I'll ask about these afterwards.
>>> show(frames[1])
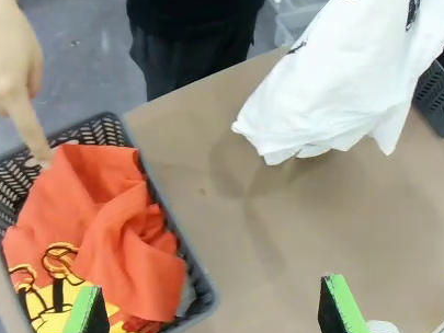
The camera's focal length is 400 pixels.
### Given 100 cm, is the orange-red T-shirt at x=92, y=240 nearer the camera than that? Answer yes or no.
Yes.

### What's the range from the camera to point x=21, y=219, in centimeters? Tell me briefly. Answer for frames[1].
I'd estimate 44 cm.

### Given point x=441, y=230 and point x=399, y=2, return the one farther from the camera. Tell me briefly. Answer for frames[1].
My answer is point x=441, y=230.

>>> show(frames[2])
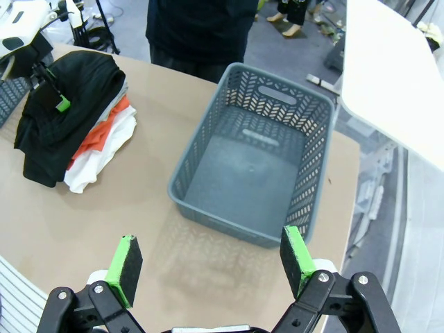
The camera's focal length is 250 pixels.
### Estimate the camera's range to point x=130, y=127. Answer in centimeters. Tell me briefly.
Looks like 50 cm.

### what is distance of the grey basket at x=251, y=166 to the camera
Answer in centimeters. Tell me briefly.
Looks like 52 cm.

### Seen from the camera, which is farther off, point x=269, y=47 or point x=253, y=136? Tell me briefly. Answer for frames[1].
Point x=269, y=47, it's more distant.

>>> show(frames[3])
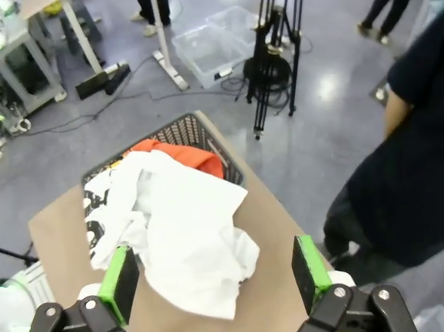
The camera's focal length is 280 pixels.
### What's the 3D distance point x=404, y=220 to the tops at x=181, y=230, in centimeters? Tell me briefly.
48 cm or so.

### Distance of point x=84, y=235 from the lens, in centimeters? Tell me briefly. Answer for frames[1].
It's roughly 44 cm from the lens.

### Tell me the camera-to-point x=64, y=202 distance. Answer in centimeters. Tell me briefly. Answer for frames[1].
46 cm from the camera.

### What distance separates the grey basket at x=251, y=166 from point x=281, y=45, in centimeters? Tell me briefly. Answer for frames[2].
The distance is about 191 cm.

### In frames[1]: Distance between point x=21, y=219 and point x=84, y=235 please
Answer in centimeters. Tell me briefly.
They're about 9 cm apart.

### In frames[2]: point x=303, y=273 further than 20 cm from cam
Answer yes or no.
No.

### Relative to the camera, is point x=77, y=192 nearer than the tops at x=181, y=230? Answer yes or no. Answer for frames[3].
No.

